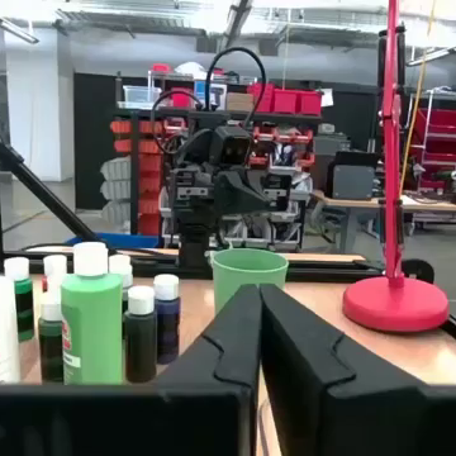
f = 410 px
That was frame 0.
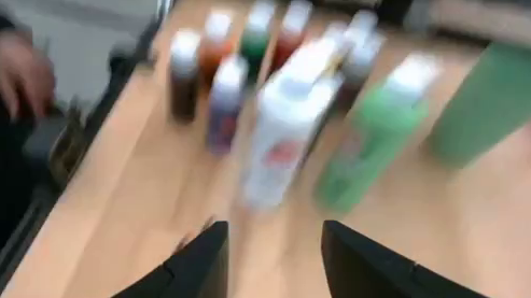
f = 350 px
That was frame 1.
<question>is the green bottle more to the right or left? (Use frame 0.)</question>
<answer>Left</answer>
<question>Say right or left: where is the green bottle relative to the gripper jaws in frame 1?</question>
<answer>Right</answer>
